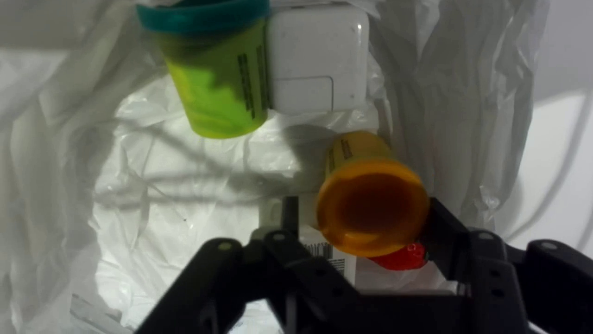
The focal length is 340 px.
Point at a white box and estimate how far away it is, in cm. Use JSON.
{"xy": [317, 56], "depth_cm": 14.4}
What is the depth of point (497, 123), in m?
0.133
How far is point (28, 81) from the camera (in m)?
0.094
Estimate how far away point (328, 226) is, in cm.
15.3
